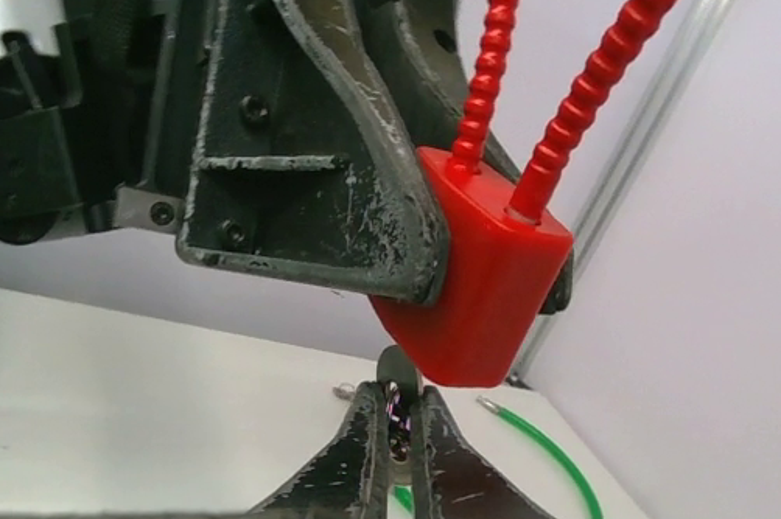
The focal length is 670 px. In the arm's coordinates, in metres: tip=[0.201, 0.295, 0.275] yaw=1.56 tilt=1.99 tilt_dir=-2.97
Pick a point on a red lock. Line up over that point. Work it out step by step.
Red lock: at (459, 334)
Going straight down, the gripper lands: below the picture
Gap right in the picture ≈ -0.003 m
Gap up in the picture ≈ -0.032 m (measured in the arm's xy plane; from this camera angle, the point appears above the landing spot)
Picture right, in the arm's axes = (cos(yaw), sin(yaw)) = (cos(1.56), sin(1.56)) = (0.011, 1.000)
Picture up, in the arm's axes = (-sin(yaw), cos(yaw)) = (-1.000, 0.011)
Move = gap right × picture right + gap up × picture up = -0.003 × (0.011, 1.000) + (-0.032) × (-1.000, 0.011) = (0.032, -0.003) m
New position = tip + move = (0.201, 0.295) + (0.032, -0.003) = (0.233, 0.292) m
Distance to move = √(0.032² + (-0.003)²) = 0.032 m
Lined up already (within 0.02 m)? 0.032 ≥ 0.02, so no
